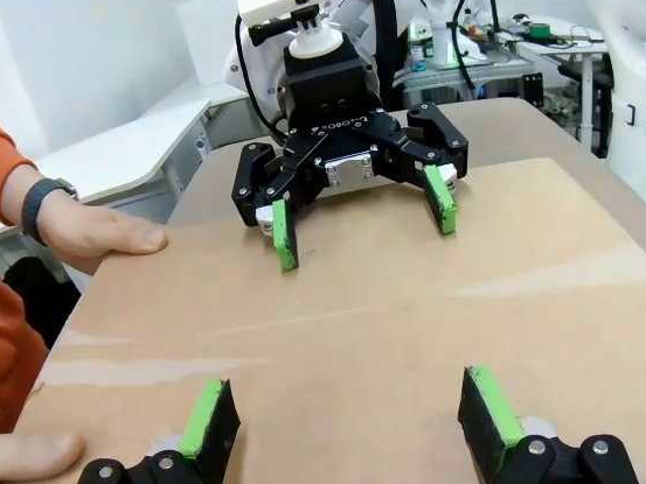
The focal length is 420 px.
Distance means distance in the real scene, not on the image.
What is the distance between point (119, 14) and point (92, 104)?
0.623m

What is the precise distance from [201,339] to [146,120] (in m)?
1.166

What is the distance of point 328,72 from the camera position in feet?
0.862

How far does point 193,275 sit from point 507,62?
161.2cm

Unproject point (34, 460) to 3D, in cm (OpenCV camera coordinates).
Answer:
(-12.1, 9.1, 13.1)

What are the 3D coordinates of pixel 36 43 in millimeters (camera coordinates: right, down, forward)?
(-1166, -828, 1320)

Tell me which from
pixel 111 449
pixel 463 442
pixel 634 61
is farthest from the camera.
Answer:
pixel 634 61

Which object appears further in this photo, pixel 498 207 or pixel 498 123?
pixel 498 123

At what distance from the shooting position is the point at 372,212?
271mm

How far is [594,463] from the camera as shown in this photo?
0.076 metres

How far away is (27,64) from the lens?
1284mm

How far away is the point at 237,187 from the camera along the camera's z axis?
0.267 m

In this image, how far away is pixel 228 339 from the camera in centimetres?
20.0

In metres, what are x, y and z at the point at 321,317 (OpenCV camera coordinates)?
(-0.001, 0.036, 0.200)

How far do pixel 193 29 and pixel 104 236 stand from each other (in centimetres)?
167.2

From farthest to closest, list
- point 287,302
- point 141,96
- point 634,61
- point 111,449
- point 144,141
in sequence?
point 141,96, point 144,141, point 634,61, point 287,302, point 111,449

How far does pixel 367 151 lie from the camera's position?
10.75 inches

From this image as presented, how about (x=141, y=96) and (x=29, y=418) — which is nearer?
(x=29, y=418)

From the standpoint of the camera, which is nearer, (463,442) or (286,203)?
(463,442)

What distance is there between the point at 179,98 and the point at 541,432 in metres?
1.843

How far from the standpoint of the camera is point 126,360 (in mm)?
199

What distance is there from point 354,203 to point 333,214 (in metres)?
0.017

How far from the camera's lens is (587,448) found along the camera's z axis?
8.1 centimetres
